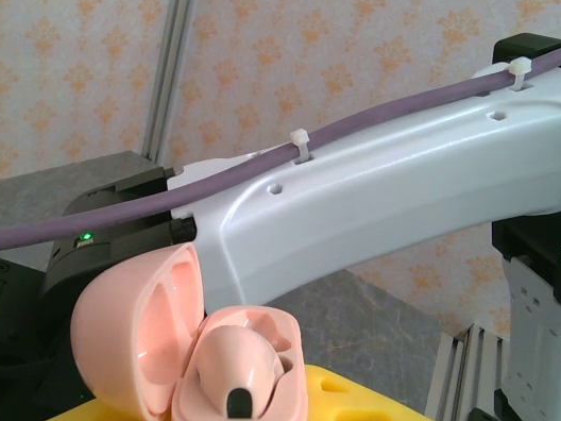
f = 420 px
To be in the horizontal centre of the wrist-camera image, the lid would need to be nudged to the right.
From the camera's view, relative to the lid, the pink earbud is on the right.
